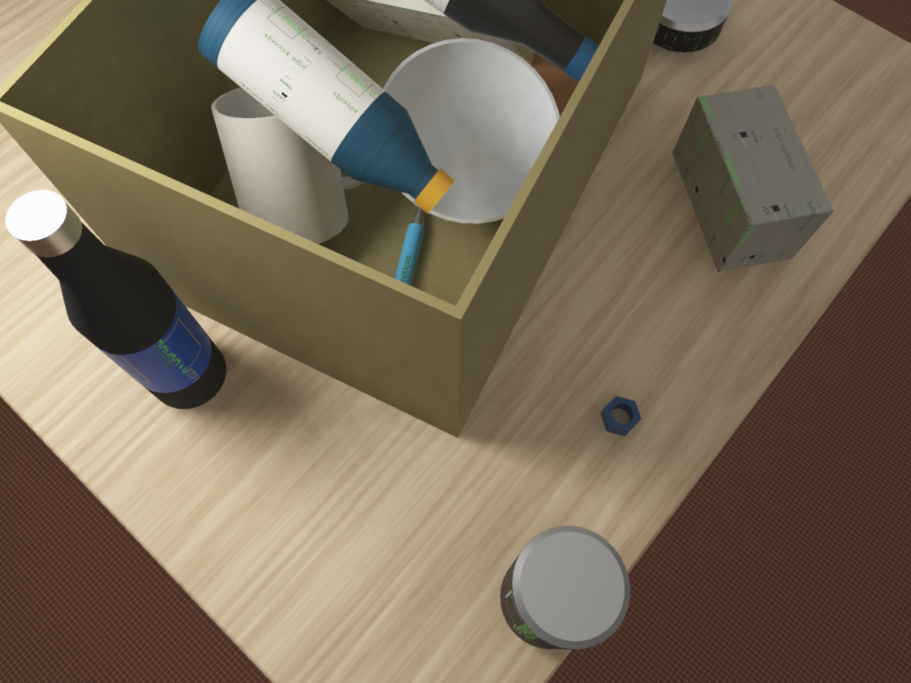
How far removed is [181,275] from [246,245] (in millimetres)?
144

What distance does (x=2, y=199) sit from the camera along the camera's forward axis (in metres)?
0.644

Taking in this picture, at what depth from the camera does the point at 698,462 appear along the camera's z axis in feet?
1.817

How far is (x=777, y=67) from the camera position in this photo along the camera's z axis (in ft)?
2.318

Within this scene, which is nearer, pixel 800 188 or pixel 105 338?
pixel 105 338

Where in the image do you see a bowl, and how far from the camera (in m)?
(475, 122), 0.612 m

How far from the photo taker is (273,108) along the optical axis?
47.8cm

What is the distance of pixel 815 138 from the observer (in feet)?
2.209

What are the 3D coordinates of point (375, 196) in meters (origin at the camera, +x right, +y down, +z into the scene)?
(-0.071, -0.129, 0.643)

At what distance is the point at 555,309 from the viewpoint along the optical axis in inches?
23.78

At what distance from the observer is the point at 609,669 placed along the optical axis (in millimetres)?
1275

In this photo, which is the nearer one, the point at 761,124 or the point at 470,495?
the point at 470,495

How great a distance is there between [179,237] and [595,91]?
27.6 centimetres

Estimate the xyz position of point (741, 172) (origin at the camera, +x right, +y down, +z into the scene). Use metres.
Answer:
(0.224, -0.132, 0.567)

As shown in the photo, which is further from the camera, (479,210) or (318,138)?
(479,210)

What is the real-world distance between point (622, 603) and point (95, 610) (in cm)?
122.3

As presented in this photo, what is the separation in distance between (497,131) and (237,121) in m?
0.216

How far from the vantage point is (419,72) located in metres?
0.584
